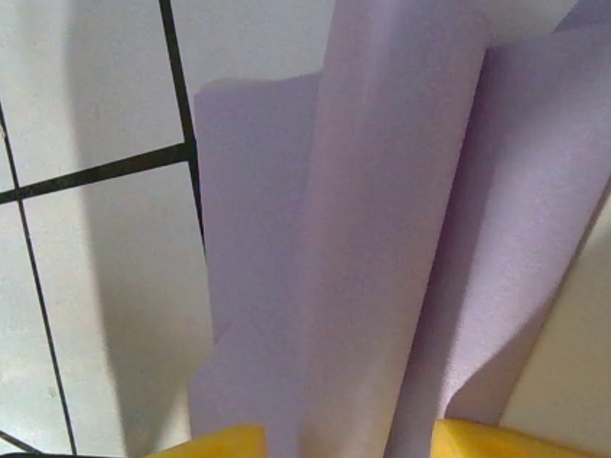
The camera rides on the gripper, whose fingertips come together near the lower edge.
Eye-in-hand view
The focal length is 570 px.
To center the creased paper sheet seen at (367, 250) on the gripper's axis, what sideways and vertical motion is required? right: 0.1 inches / up: 1.3 inches
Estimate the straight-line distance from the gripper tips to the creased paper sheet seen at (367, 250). 1.3 inches
